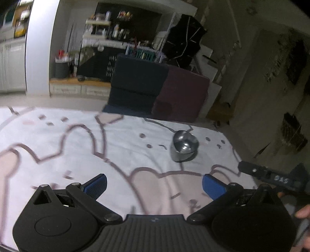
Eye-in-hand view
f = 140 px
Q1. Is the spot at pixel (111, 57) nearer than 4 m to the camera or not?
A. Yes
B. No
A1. A.

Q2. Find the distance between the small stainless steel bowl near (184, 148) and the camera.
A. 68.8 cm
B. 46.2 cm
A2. B.

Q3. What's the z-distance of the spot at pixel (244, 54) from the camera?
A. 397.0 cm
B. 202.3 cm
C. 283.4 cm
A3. B.

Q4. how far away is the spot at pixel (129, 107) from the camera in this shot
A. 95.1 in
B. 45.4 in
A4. B.

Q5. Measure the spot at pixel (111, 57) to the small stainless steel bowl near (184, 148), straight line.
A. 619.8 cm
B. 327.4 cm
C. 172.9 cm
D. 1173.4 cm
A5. C.

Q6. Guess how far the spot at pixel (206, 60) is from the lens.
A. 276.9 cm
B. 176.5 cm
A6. B.

